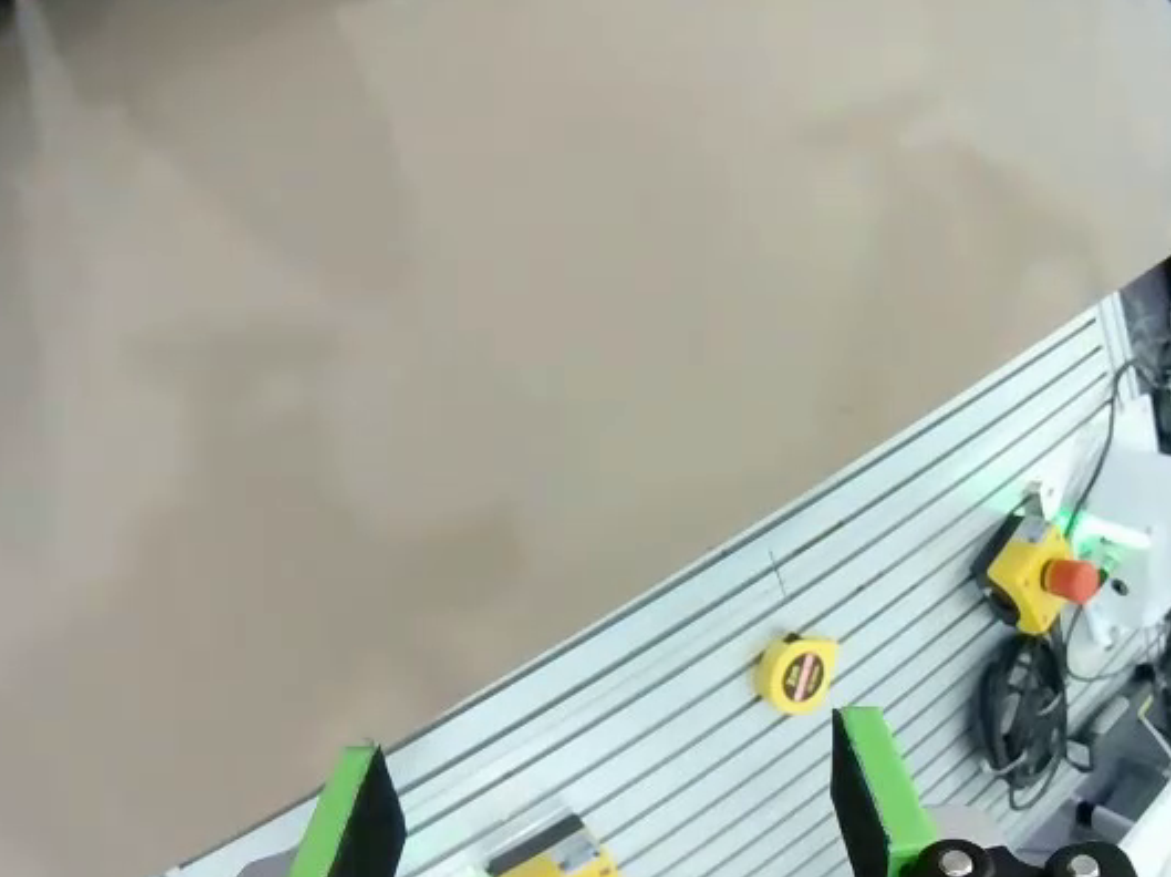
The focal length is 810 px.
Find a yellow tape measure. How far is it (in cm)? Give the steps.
Position in the image: (800, 663)
Edge pixels: (788, 711), (801, 639)
Size in pixels = sqrt((801 - 788)**2 + (711 - 639)**2) = 73 px
True size ~ 5.6 cm
Distance = focal length * true size / size in pixels = 810 * 5.6 / 73 = 62.1 cm
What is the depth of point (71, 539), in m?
0.274
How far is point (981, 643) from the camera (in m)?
0.701
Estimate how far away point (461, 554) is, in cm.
34.6
